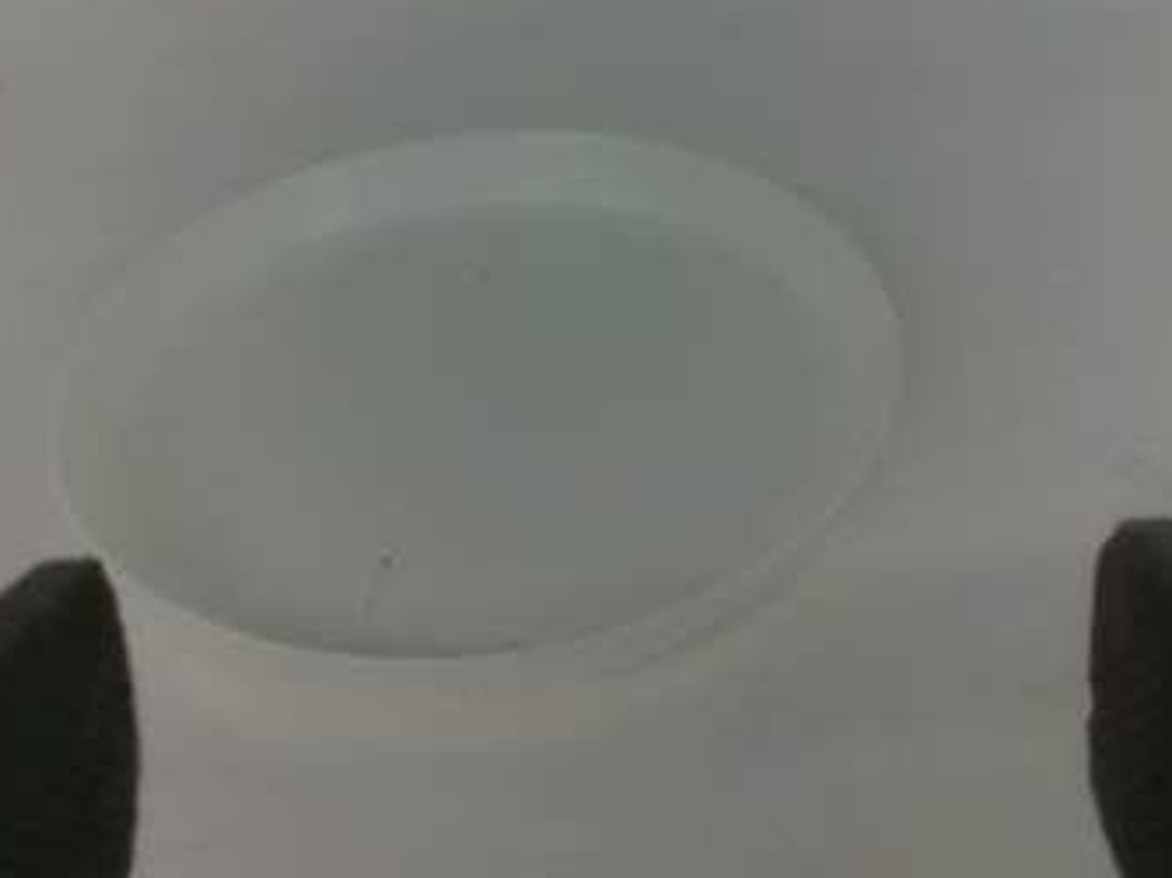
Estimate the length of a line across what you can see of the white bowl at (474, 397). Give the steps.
Real size ~ 18.3 cm
Edge pixels: (54, 407), (893, 407)
Size in the image = 893 - 54 = 839 px
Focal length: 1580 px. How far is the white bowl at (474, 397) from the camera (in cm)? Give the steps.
Distance from the camera = focal length * real size / size in the image = 1580 * 18.3 / 839 = 34.5 cm
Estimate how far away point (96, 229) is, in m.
0.447
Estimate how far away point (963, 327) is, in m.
0.380
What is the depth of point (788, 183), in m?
0.442
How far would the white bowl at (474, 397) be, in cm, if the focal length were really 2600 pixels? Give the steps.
Distance from the camera = focal length * real size / size in the image = 2600 * 18.3 / 839 = 56.7 cm
